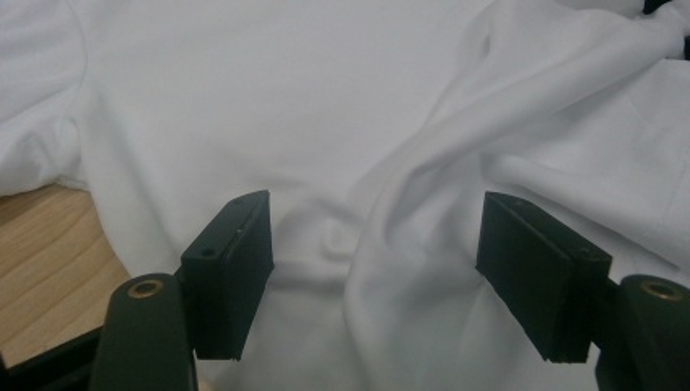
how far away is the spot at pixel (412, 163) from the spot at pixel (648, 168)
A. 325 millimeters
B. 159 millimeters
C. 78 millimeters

C.

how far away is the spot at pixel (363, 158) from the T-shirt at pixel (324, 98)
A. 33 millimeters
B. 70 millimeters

A.

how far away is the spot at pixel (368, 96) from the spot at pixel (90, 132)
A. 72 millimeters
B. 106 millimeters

B.

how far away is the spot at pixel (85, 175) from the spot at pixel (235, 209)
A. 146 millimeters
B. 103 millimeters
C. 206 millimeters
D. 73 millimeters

D.

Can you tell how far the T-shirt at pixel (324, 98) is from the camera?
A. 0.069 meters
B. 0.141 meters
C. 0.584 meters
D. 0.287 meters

B.

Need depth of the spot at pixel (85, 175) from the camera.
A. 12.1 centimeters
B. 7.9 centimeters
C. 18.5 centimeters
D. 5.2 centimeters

A.

